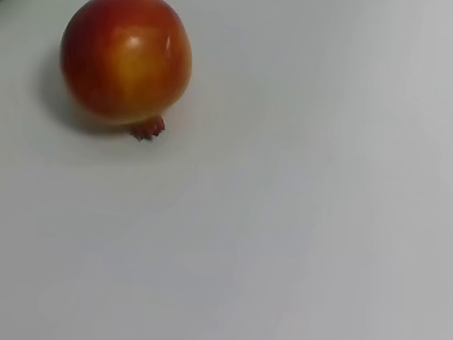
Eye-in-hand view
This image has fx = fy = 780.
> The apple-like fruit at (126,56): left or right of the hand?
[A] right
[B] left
B
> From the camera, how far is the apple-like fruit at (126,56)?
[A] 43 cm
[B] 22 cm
A
